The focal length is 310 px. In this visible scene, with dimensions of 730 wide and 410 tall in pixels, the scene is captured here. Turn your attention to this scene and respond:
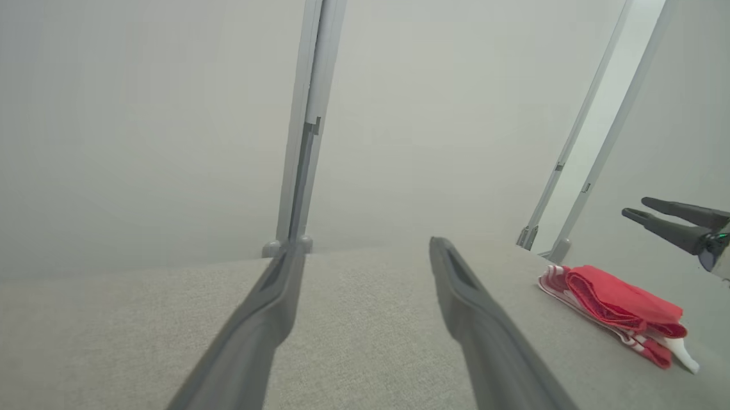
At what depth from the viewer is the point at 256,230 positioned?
2.047ft

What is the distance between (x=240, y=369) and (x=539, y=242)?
131.6 cm

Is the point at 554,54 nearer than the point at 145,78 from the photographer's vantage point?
No

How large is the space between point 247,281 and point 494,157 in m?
0.81

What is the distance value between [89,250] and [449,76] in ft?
2.50

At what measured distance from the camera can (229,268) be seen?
0.33 m

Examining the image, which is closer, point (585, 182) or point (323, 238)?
point (323, 238)

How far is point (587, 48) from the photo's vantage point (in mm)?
940

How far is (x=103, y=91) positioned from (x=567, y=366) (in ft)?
2.07

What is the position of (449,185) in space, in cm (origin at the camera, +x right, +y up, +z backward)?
(23.4, 5.3, -86.9)

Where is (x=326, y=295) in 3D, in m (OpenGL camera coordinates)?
(-0.037, -0.089, -0.300)

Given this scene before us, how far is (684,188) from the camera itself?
2.580 feet

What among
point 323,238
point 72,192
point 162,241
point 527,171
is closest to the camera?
point 72,192

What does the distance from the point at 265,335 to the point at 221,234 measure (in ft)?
1.86

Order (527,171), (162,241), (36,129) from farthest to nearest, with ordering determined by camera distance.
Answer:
1. (527,171)
2. (162,241)
3. (36,129)

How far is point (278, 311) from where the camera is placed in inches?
3.11

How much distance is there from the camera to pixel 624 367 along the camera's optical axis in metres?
0.29

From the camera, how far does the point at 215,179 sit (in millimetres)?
545

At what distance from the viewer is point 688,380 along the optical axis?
0.29 metres

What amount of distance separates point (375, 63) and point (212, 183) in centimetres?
38.0

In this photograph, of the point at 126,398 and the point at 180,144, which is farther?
the point at 180,144

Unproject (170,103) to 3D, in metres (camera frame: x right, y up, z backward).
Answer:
(-0.285, 0.148, -0.470)

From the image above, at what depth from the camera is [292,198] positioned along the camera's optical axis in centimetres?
64.5
